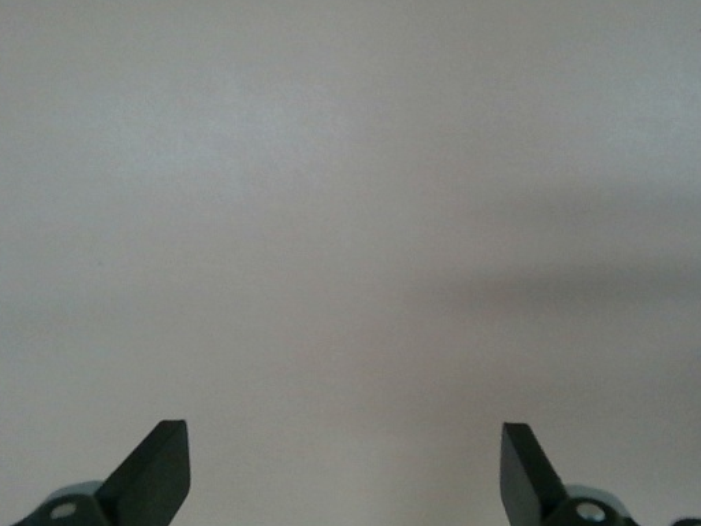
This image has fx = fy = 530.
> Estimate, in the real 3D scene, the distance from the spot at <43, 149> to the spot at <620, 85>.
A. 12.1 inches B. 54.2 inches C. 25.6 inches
C. 25.6 inches
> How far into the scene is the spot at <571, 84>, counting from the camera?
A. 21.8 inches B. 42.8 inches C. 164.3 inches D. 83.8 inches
A. 21.8 inches
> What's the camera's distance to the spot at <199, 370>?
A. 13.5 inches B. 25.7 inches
B. 25.7 inches
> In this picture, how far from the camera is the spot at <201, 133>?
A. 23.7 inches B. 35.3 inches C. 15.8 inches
A. 23.7 inches
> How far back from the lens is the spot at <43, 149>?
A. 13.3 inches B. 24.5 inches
B. 24.5 inches
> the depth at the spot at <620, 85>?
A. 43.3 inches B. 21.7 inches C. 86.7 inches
B. 21.7 inches
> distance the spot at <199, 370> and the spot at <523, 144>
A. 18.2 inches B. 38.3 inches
A. 18.2 inches
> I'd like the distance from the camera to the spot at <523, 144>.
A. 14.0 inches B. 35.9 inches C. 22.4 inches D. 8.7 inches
C. 22.4 inches
